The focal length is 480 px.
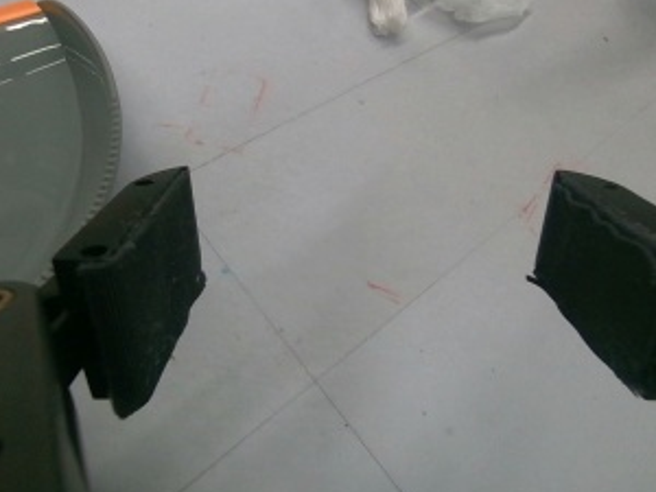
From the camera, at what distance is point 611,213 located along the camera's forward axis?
0.280 ft

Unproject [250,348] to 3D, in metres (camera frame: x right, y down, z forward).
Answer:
(-0.026, 0.034, 0.159)

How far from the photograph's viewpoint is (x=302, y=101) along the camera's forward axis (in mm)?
210

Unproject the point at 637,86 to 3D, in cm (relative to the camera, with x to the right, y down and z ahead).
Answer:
(16.9, -8.7, 25.3)

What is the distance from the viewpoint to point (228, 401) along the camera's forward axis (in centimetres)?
15.0

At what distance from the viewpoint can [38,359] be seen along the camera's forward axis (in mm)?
62

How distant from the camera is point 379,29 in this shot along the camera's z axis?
23.3cm

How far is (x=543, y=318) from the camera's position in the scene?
180 millimetres

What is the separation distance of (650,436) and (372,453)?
0.334 feet

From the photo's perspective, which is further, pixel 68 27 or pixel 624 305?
pixel 68 27

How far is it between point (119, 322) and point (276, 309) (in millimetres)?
92

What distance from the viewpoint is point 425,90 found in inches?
8.85

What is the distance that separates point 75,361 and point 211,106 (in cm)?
14.6

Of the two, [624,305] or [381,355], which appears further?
[381,355]

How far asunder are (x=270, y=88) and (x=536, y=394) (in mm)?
164

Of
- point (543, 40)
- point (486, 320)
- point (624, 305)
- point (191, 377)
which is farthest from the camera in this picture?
point (543, 40)

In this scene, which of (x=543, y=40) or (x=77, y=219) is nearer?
(x=77, y=219)

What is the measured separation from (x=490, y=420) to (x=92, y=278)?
5.41 inches

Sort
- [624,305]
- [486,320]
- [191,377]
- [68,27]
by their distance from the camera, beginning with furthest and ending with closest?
[68,27] → [486,320] → [191,377] → [624,305]

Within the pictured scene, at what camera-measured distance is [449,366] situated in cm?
16.6

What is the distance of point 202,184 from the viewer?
184mm

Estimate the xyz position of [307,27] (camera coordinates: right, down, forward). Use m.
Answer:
(-0.010, -0.107, 0.232)
